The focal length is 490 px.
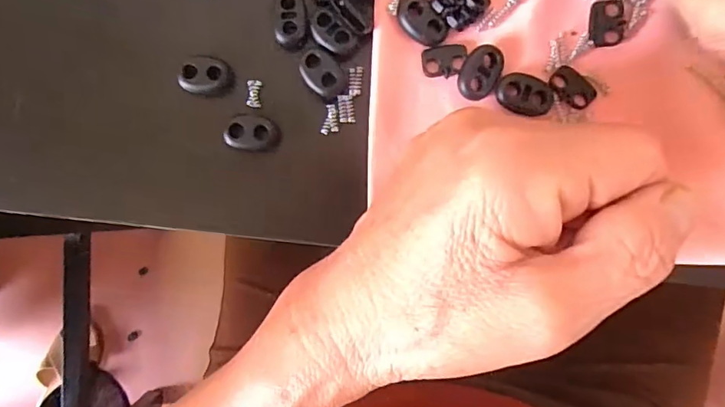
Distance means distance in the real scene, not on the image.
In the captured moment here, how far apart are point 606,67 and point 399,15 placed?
8.3 centimetres

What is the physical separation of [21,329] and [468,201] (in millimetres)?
1258

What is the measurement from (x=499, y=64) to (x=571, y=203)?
0.275 feet

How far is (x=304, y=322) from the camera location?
0.527 feet

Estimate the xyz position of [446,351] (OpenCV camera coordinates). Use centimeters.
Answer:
(2.3, 4.1, 13.8)

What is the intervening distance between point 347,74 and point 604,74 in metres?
0.10

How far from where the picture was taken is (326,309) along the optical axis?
15.7cm

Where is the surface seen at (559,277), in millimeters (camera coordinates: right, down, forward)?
(49, 19, 128)

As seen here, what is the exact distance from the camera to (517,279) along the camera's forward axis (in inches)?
5.11

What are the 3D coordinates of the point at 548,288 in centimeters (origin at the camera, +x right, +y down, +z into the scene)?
(4.6, 2.1, 12.7)

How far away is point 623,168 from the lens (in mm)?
135

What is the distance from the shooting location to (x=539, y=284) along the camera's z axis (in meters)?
0.13

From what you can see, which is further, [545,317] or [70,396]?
[70,396]

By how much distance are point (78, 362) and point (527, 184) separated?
27.36 inches

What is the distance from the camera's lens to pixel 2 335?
1.02 meters

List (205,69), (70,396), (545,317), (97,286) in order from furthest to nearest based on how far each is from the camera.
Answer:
(97,286) > (70,396) > (205,69) > (545,317)

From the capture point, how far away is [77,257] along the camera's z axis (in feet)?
2.03

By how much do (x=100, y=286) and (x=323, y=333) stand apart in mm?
866

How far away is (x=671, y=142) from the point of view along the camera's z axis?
0.662ft

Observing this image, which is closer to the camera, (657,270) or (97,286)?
(657,270)

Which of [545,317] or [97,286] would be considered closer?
[545,317]

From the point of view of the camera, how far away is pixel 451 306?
135 mm

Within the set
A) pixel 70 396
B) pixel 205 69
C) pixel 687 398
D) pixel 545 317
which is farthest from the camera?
pixel 70 396
